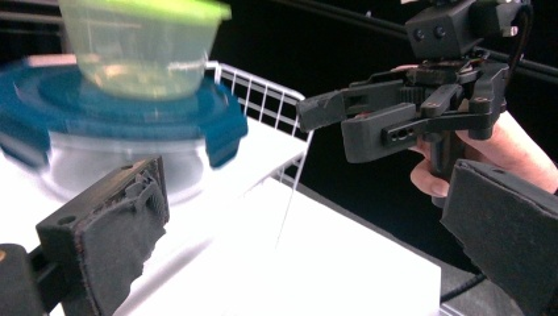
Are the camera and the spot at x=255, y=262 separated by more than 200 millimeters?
Yes
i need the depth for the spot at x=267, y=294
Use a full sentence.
The spot at x=267, y=294 is at a depth of 384 millimeters.
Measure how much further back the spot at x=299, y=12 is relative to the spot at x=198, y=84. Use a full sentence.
Relative to the spot at x=198, y=84, the spot at x=299, y=12 is further back by 885 millimeters.
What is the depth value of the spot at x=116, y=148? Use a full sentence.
Relative to the camera, the spot at x=116, y=148 sits at a depth of 148 millimeters.
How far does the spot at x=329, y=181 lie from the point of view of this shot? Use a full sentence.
The depth at the spot at x=329, y=181 is 1324 millimeters.
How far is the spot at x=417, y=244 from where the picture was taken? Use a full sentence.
Measured from the camera, the spot at x=417, y=244 is 1265 millimeters away.
